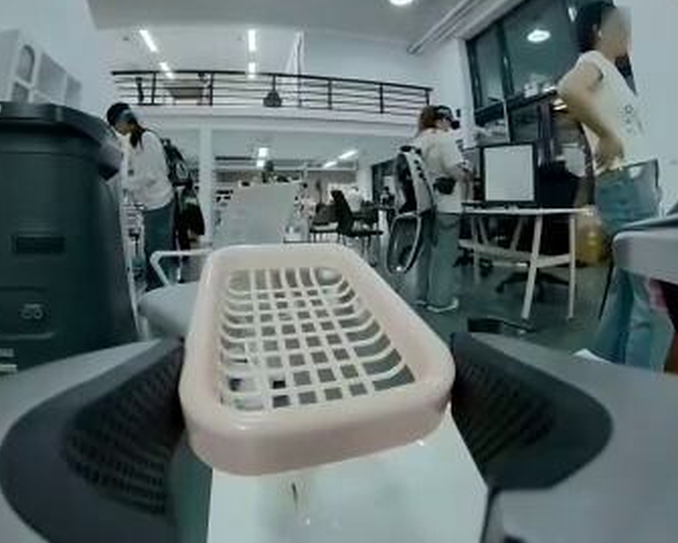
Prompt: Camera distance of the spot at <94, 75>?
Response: 2.029 metres

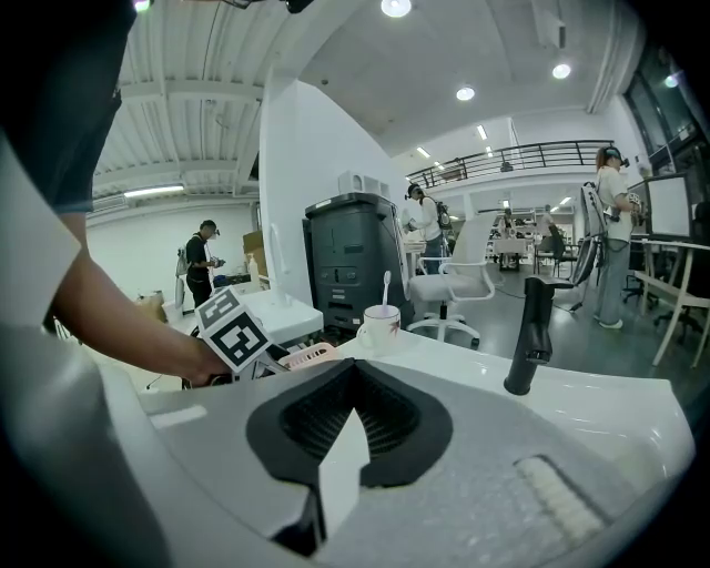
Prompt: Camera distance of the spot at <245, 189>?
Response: 2.989 metres

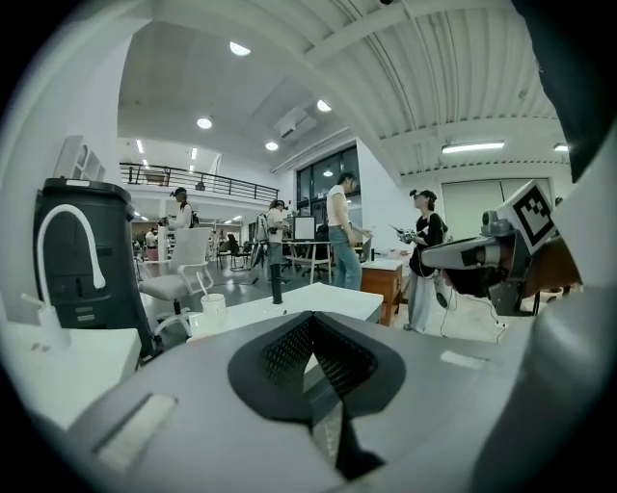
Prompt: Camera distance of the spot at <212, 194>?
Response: 4.706 metres

